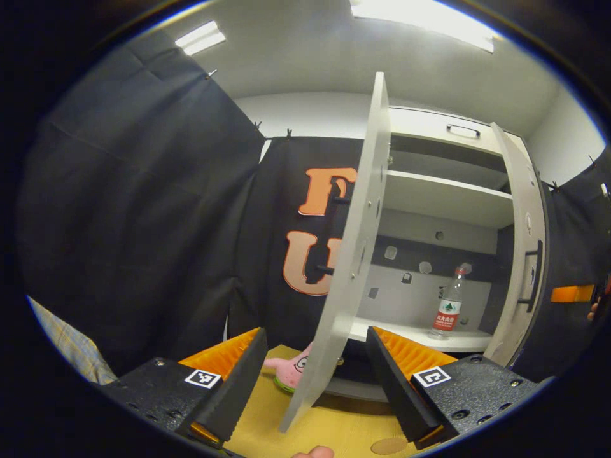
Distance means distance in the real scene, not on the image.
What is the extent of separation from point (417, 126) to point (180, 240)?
2.937 ft

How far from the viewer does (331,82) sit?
157.2cm

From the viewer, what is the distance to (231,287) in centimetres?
88.3

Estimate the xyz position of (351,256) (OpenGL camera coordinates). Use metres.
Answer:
(0.045, -0.031, -0.196)

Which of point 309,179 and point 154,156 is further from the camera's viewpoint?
point 309,179

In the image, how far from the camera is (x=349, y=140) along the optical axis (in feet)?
3.504

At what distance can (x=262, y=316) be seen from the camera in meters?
0.958

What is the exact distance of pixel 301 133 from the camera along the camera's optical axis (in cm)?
124.0

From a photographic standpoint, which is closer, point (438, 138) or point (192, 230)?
point (438, 138)

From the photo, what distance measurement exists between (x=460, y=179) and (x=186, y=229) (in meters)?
1.037

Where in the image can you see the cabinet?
(447, 254)

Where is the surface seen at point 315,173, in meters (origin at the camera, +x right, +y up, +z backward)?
(0.050, 0.332, -1.043)

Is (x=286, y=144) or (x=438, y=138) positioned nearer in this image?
(x=438, y=138)

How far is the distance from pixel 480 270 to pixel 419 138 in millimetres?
570

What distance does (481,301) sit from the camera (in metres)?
0.488

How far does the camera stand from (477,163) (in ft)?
1.462

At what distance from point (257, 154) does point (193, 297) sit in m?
0.927

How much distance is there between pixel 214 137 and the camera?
2.401 feet
